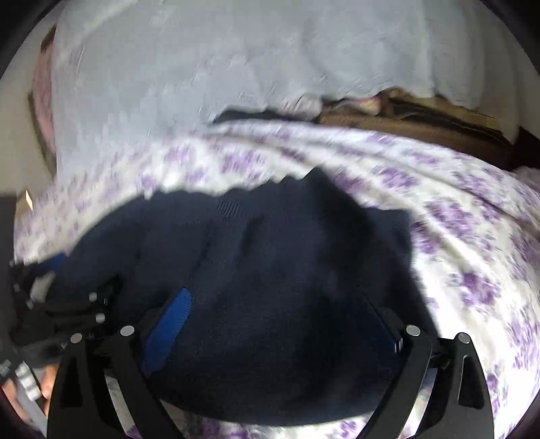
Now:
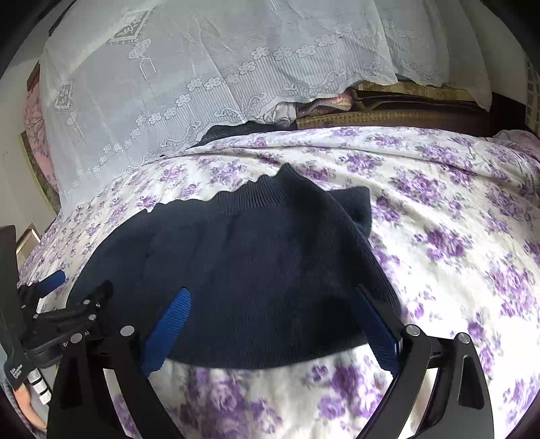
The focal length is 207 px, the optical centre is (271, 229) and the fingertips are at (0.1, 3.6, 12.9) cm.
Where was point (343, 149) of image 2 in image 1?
[378, 159]
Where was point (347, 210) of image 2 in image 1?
[384, 233]
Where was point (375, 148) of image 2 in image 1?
[412, 164]
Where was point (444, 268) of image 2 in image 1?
[475, 317]
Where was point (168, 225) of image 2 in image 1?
[168, 220]
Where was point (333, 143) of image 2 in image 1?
[367, 149]
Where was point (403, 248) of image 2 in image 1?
[440, 289]
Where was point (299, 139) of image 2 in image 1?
[330, 138]
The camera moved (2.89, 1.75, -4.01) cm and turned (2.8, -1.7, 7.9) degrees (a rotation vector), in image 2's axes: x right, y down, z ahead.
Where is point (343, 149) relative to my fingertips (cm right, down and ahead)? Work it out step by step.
Same point in image 1: (378, 159)
Lens distortion: too large to triangulate
Depth by eye ≈ 28.4 cm
Right of the camera ≈ 10.9 cm
Down from the camera ≈ -12.2 cm
Offset = (right, down, depth) - fingertips = (10.9, -12.2, 28.4) - (0.1, 3.6, 12.9) = (10.8, -15.8, 15.5) cm
Would closing now pinch that exact spot? no
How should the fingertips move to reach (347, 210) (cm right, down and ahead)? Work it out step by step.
Same point in image 1: (384, 233)
Lens distortion: too large to triangulate
Depth by eye ≈ 18.4 cm
Right of the camera ≈ 7.1 cm
Down from the camera ≈ -1.8 cm
Offset = (right, down, depth) - fingertips = (7.1, -1.8, 18.4) - (0.1, 3.6, 12.9) = (7.0, -5.4, 5.5) cm
Would closing now pinch that exact spot? no
